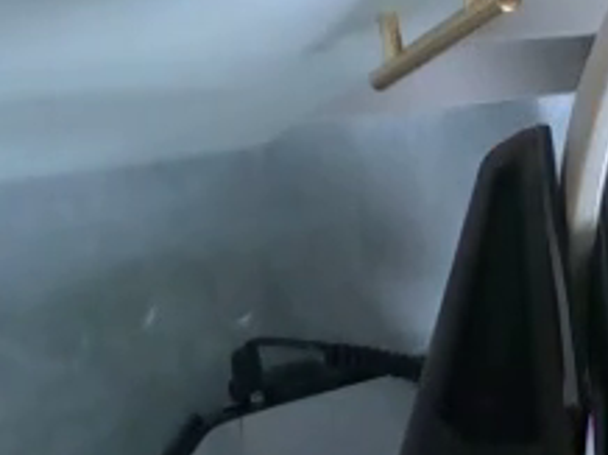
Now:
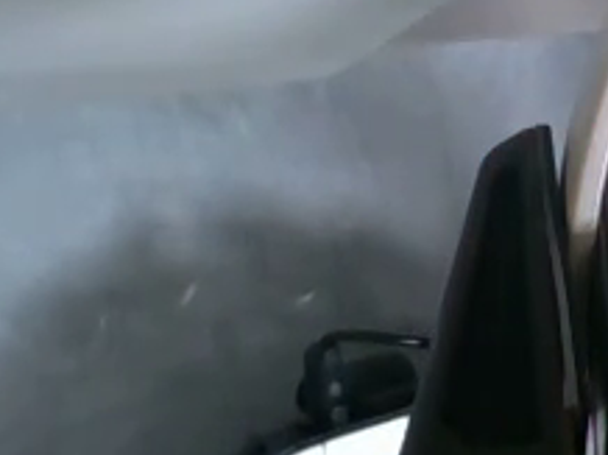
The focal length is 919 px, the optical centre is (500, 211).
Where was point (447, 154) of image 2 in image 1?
[364, 203]
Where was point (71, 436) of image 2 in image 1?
[60, 426]
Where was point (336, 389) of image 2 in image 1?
[258, 383]
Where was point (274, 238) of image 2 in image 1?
[222, 270]
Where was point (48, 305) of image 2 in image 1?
[43, 324]
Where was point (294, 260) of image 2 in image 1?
[238, 287]
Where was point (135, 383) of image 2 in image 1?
[110, 385]
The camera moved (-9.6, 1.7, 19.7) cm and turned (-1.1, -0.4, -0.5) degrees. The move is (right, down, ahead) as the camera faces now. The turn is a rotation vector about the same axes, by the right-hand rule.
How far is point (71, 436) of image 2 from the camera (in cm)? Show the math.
Same point in image 1: (60, 426)
Lens distortion: small
Without the rotation = (60, 426) rotated by (1.1, 0.4, 0.5) degrees = (68, 403)
Disparity in y = 403 - 436 = -33 px
Pixels from centre = 403 - 211 = 192 px
Depth = (focal length * move down - pixels from centre * move ahead) / disparity = (919 * 1.7 - 192 * 19.7) / (-33) = (1562.3 - 3782.4) / (-33) = -2220.1 / (-33) = 67.3 cm
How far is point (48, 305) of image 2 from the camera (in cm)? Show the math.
Same point in image 1: (43, 324)
Lens distortion: small
Without the rotation = (43, 324) rotated by (1.1, 0.4, 0.5) degrees = (51, 302)
Disparity in x = 51 - 48 = 3 px, too small to triangulate
Estimated depth ≈ 66.6 cm
